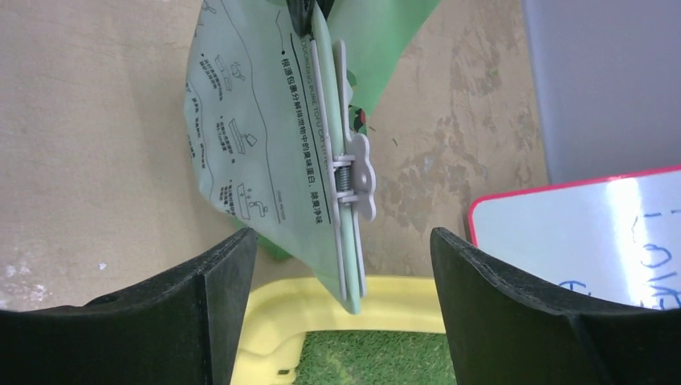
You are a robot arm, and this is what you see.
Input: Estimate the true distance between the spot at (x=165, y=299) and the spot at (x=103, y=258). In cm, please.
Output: 27.9 centimeters
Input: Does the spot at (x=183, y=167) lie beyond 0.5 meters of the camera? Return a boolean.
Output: false
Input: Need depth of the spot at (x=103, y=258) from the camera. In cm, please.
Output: 29.4 centimeters
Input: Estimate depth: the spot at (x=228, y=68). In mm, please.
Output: 231 millimeters
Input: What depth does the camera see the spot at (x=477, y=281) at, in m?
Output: 0.096 meters
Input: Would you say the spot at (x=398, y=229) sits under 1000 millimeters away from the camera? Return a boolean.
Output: true
